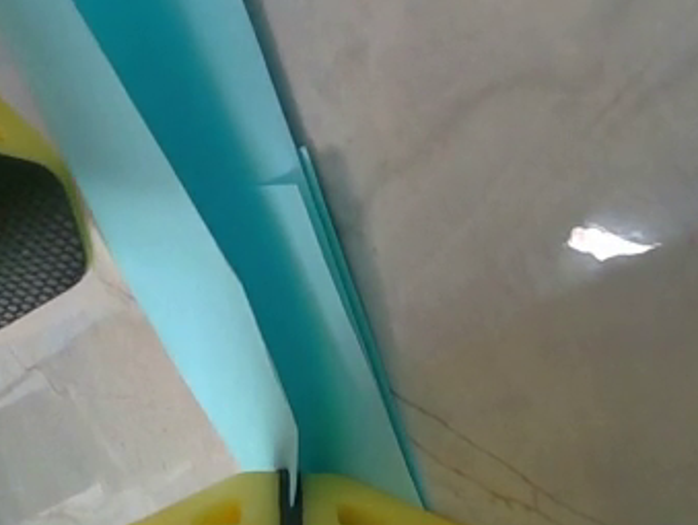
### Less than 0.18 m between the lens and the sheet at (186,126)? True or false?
True

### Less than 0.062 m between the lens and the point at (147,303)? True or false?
False

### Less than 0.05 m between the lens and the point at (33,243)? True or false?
False

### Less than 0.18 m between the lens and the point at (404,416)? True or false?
True

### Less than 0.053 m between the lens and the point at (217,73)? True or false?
False

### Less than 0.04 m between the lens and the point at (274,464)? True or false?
False

